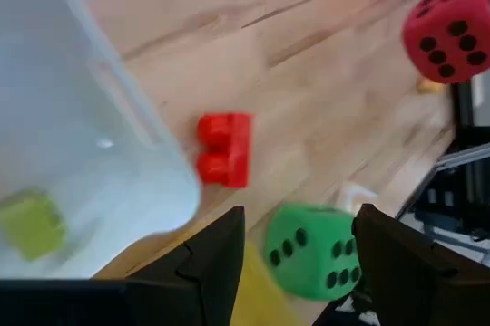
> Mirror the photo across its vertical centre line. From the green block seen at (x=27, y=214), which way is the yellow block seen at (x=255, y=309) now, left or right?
left
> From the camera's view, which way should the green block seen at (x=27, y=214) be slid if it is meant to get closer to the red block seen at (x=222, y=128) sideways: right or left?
right
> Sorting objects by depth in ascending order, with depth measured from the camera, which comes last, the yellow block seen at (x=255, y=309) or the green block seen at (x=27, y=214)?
the yellow block
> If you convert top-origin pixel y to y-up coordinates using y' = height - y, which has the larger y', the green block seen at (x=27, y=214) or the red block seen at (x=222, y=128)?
the red block
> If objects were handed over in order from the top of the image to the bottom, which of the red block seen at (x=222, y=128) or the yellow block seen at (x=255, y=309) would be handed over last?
the yellow block
